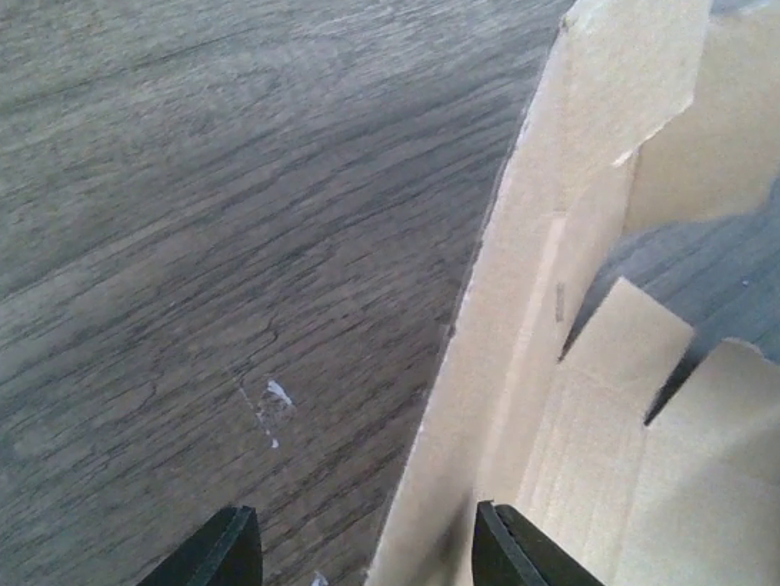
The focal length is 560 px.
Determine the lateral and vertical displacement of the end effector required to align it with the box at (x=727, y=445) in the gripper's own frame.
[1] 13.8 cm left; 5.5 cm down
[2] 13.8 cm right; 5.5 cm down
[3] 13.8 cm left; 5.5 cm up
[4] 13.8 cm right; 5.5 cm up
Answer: [2] 13.8 cm right; 5.5 cm down
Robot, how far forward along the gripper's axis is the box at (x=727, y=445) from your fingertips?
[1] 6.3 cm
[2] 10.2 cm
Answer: [2] 10.2 cm
